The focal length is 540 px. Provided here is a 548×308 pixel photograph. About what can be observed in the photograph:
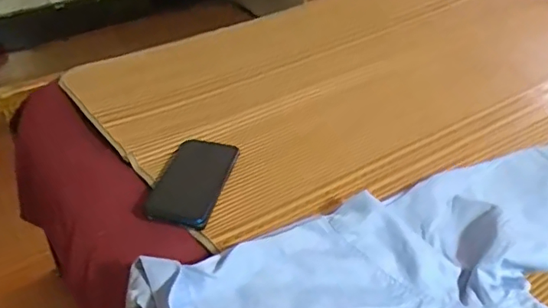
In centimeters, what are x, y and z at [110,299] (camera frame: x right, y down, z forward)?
(-19.2, 17.2, 64.1)

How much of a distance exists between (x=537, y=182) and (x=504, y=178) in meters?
0.040

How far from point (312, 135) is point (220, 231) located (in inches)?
8.76

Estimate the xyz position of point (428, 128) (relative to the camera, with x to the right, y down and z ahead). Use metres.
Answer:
(0.223, -0.037, 0.785)

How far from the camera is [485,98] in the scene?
2.800ft

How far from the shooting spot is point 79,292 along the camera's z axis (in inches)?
24.98

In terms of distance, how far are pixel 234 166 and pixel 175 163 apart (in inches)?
3.04

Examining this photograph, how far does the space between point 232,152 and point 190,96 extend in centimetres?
18.3

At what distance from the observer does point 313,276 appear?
551 millimetres

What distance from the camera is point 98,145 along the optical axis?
75.0 centimetres

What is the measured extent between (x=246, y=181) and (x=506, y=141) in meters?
0.376

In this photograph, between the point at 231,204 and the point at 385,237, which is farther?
the point at 231,204

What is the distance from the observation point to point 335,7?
1153 mm

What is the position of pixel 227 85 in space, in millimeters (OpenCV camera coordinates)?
(-77, -114, 903)

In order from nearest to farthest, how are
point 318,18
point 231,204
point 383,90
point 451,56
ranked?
point 231,204
point 383,90
point 451,56
point 318,18

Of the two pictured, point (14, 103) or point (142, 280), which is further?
point (14, 103)

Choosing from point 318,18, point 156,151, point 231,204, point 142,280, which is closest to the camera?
point 142,280

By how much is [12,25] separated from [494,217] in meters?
2.032

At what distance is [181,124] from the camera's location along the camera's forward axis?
79.5 cm

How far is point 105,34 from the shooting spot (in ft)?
7.475

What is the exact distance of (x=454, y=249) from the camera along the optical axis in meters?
0.598

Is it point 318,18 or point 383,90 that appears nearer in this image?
point 383,90

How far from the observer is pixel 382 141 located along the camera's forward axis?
2.469 feet
